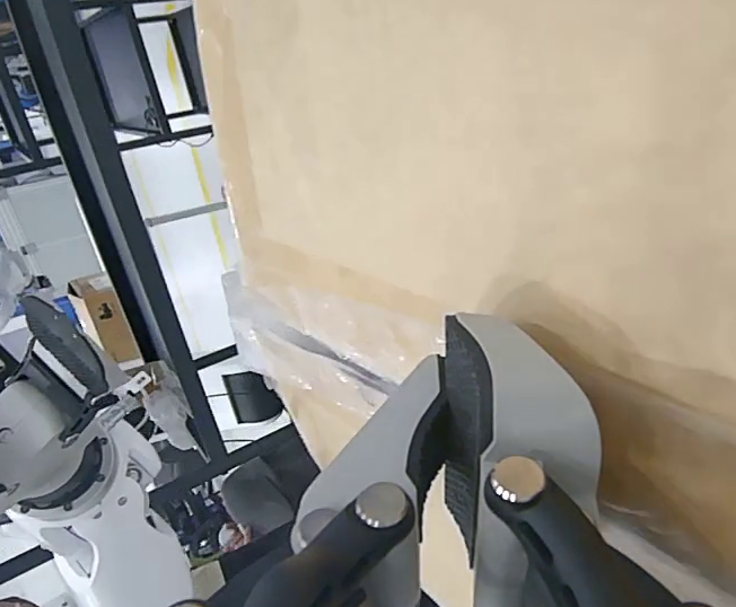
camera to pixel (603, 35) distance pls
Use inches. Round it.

3 inches

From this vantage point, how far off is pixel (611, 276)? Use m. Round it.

0.09 meters

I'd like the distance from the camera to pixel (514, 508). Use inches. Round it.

3 inches

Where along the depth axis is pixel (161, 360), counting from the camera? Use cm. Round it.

87 centimeters

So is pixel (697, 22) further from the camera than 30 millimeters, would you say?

Yes

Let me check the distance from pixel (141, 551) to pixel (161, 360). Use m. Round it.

0.46 meters

